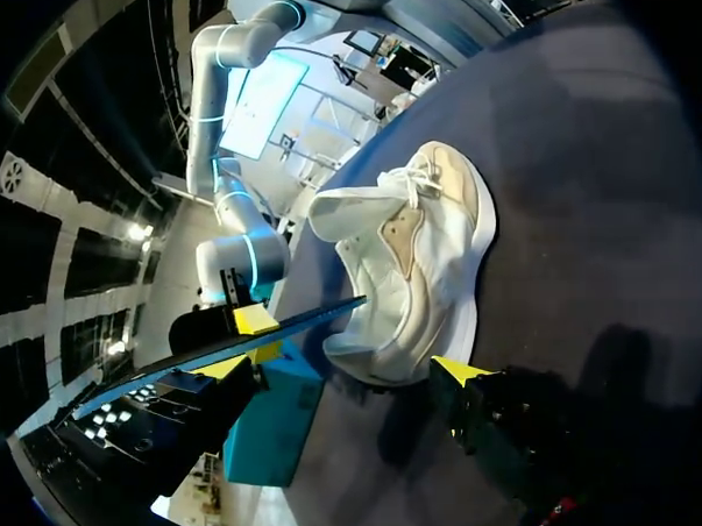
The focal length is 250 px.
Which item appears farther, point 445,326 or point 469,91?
point 469,91

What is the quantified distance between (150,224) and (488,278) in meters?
7.731

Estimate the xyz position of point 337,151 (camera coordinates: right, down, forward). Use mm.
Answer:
(-212, -1789, 3677)

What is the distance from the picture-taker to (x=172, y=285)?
565.9 cm

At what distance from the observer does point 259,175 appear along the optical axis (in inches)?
175.69

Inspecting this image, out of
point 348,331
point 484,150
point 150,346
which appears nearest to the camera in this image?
point 348,331

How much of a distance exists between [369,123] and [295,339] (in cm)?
327.7

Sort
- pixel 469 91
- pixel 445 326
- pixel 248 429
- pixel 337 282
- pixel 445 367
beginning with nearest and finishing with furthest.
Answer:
1. pixel 445 367
2. pixel 445 326
3. pixel 469 91
4. pixel 248 429
5. pixel 337 282

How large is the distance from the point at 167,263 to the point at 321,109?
586.3cm

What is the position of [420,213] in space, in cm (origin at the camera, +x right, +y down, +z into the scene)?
(5.7, -4.1, 19.4)

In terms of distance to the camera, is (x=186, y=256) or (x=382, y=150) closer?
(x=382, y=150)

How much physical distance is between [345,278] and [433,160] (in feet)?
1.018

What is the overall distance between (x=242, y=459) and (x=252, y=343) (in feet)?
1.327

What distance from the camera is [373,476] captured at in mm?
214

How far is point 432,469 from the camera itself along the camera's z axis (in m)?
0.162

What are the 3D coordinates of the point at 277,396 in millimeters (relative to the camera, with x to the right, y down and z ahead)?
(-127, 233, 372)

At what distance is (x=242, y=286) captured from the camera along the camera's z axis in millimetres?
246

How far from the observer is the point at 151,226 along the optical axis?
5.245 metres

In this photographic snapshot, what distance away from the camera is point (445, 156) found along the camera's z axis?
23.8 cm

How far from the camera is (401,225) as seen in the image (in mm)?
187

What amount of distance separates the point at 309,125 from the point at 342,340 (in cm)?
366.2

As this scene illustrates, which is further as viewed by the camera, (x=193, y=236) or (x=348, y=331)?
(x=193, y=236)

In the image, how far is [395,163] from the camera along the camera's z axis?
476 mm
